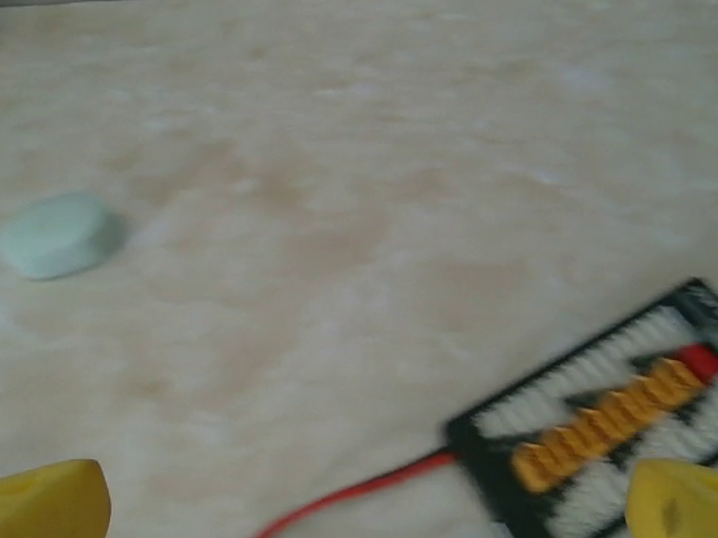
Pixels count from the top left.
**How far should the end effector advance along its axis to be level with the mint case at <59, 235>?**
0.194 metres.

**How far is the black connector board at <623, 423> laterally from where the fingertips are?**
Right 0.102 metres.

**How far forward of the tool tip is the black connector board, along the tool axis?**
0.096 metres.

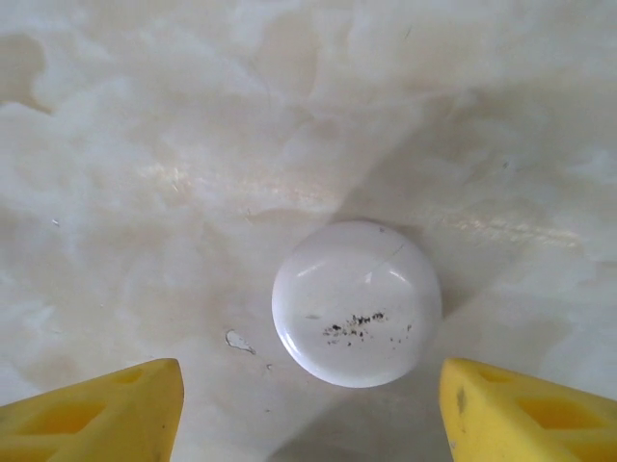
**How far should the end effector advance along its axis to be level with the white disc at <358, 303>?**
0.014 metres.

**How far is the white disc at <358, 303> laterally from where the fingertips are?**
Right 0.013 metres.

